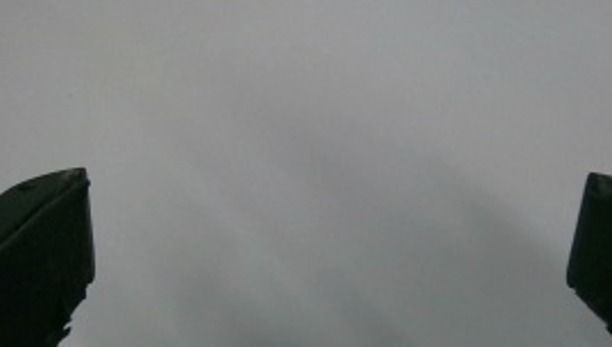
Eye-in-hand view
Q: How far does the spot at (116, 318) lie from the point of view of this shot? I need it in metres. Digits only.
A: 0.143
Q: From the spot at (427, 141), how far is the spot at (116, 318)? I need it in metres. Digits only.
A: 0.115
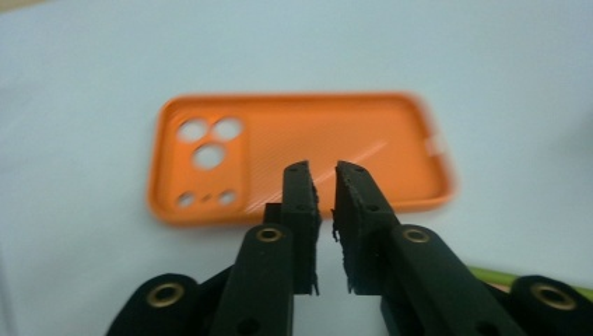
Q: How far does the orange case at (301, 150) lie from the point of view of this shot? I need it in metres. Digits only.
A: 0.163
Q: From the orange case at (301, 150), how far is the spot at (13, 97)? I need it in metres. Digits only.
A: 0.173
